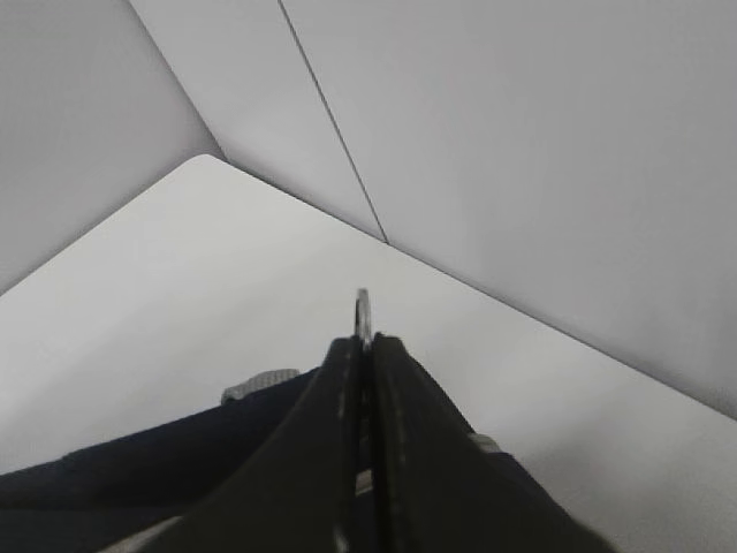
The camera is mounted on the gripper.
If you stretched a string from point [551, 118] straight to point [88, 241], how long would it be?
665 mm
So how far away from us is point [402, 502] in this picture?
64 mm
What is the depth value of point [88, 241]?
741 mm
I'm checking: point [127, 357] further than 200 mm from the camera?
Yes
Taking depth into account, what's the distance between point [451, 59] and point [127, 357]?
414 mm
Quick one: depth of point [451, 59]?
275 mm
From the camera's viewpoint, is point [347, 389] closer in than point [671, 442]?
Yes
